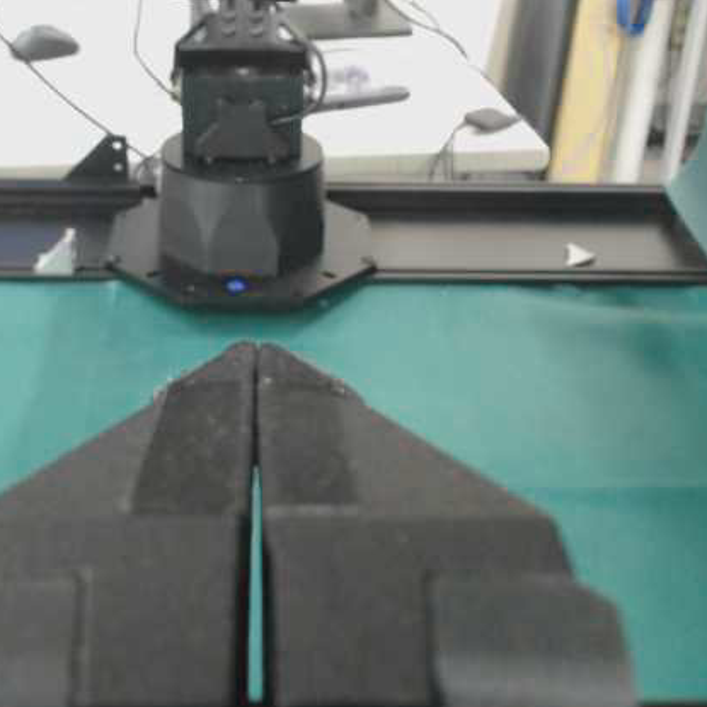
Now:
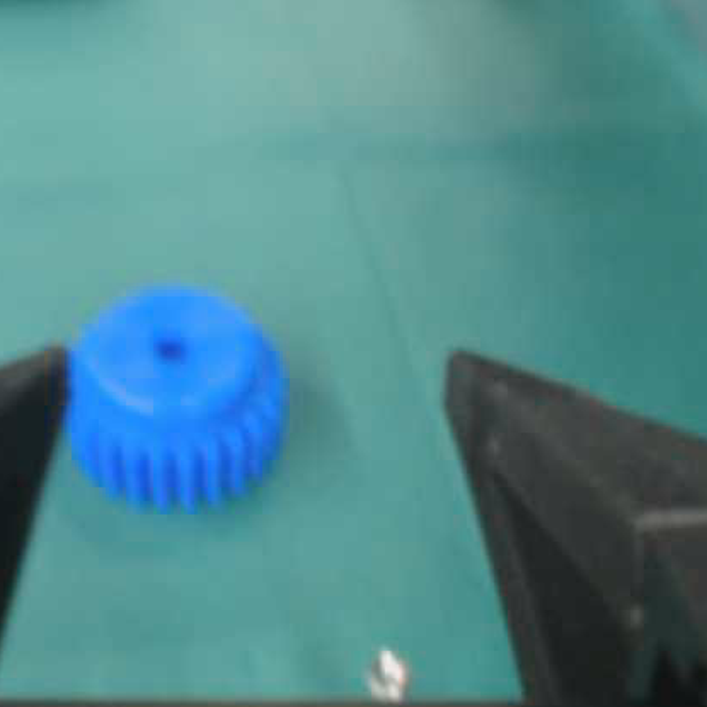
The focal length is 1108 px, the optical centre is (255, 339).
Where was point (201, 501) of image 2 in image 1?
out of view
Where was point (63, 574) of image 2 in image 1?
out of view
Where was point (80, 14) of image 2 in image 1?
[278, 343]
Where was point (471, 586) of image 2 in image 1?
out of view
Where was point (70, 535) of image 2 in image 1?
out of view
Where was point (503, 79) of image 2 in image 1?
[642, 429]
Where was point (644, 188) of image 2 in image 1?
out of view
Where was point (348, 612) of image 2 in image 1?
out of view
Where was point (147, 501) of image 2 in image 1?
out of view
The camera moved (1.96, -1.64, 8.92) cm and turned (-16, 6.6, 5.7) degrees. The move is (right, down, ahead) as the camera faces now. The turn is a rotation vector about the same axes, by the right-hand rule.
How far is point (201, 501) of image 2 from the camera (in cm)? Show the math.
Same point in image 1: out of view, so can't triangulate
Estimated depth ≈ 38.9 cm
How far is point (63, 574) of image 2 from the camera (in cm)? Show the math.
Same point in image 1: out of view, so can't triangulate
Estimated depth ≈ 36.8 cm
